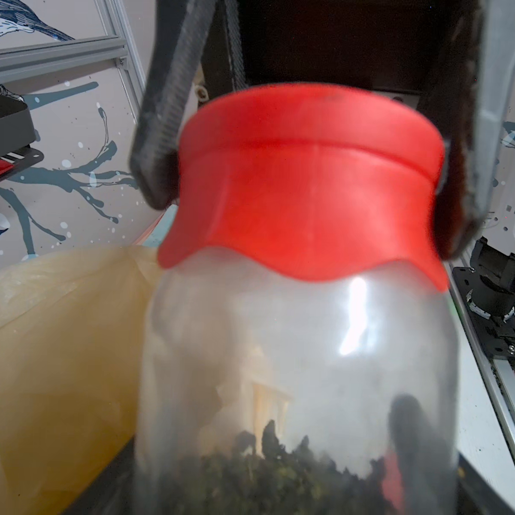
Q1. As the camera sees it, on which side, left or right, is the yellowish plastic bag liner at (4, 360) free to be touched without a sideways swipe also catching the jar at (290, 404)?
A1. left

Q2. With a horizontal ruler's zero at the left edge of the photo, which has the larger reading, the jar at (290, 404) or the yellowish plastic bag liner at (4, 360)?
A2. the jar

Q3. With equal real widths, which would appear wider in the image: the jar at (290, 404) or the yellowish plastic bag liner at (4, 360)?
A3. the jar

